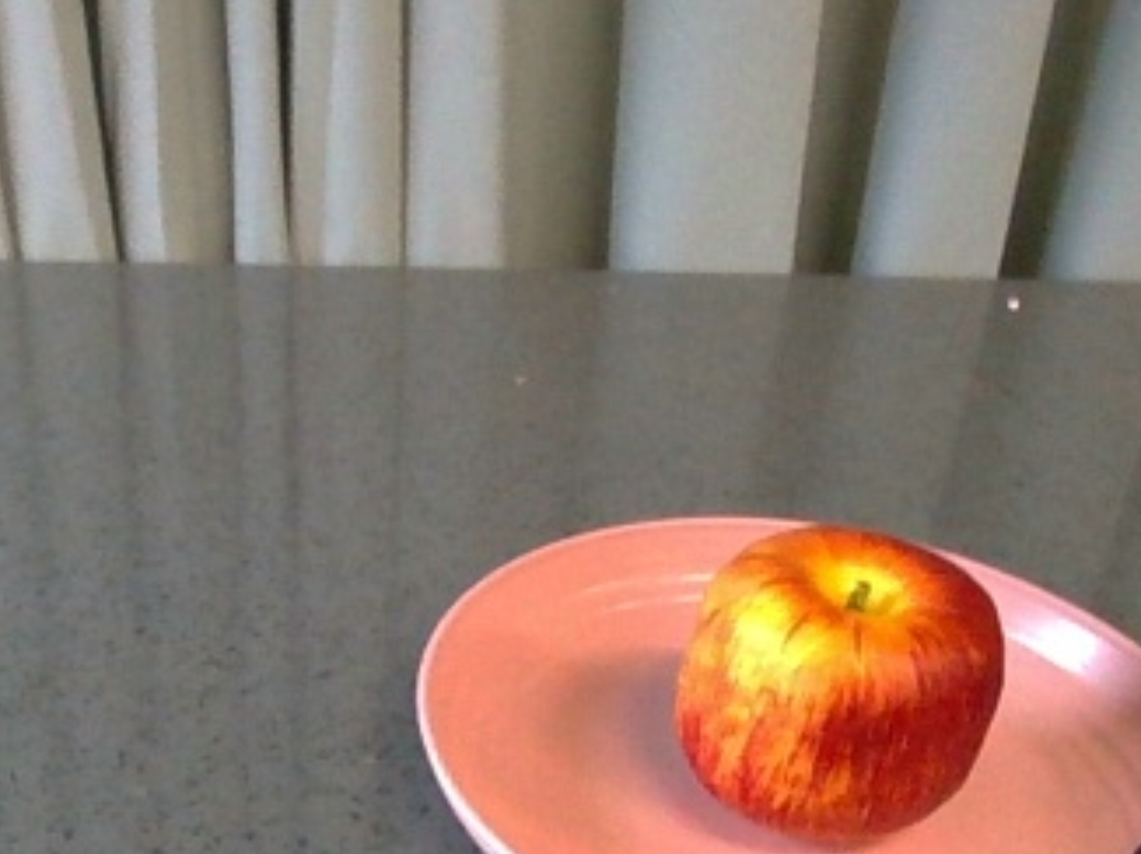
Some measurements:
If I poke the apple on its right side, will it slide toward the centre of the photo? yes
Would taping a card over the left half of the image leave the apple mostly uncovered? yes
